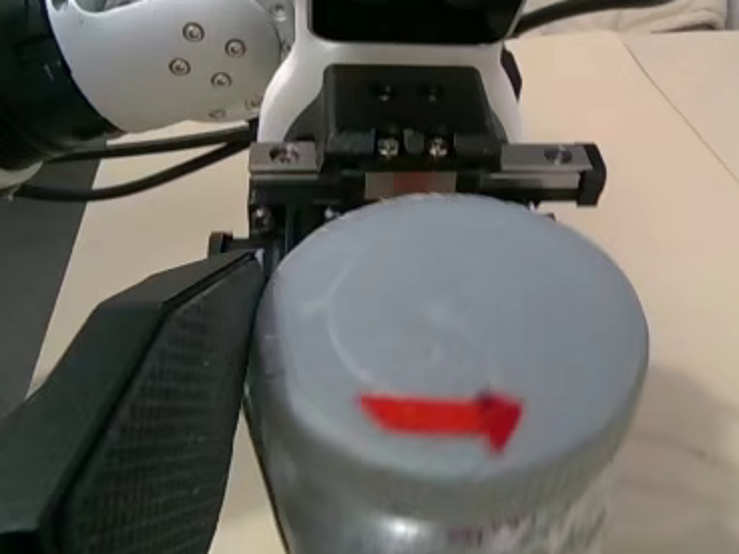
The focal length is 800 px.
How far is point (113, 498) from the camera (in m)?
0.06
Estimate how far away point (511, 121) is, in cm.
19.9
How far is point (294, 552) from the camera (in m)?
0.10
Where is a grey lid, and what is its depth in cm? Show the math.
Pixel: (424, 296)
Opposite edges: (256, 356), (647, 356)
Size in the image = 647 - 256 = 391 px
Real size ~ 4.6 cm
Distance from the camera = focal length * real size / size in the image = 800 * 4.6 / 391 = 9.4 cm
